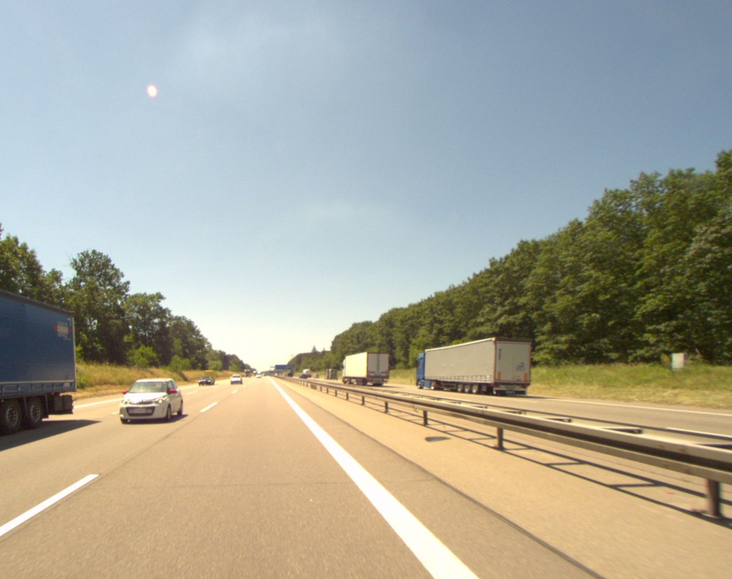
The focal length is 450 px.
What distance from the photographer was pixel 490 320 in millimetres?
84644

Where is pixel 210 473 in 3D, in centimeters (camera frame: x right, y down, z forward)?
(-253, 297, 663)

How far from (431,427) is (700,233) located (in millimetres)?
43798

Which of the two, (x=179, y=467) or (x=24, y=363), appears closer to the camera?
(x=179, y=467)

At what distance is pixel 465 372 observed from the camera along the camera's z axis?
37.9 m

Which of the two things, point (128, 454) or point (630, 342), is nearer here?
point (128, 454)

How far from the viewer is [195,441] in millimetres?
9879

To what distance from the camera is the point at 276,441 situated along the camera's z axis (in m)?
10.1

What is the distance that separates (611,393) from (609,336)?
23637 mm

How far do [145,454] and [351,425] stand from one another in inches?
251

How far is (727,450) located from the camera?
10778 mm

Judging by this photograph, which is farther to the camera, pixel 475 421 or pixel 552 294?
pixel 552 294

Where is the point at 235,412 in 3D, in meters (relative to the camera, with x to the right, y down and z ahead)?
(-5.37, 4.95, 17.25)

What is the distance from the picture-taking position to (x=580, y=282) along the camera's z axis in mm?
60033

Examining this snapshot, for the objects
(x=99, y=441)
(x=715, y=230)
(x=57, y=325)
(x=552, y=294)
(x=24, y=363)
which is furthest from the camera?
(x=552, y=294)

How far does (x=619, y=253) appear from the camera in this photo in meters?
68.9

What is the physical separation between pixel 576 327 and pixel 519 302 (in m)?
9.49

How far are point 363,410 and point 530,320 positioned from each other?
56.0m

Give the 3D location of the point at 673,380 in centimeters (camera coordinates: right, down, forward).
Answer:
(1846, 610, 3257)

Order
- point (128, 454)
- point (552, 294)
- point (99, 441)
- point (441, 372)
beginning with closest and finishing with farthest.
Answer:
point (128, 454) → point (99, 441) → point (441, 372) → point (552, 294)

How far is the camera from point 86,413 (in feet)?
57.4

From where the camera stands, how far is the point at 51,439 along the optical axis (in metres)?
10.1

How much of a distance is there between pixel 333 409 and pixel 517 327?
65305 mm
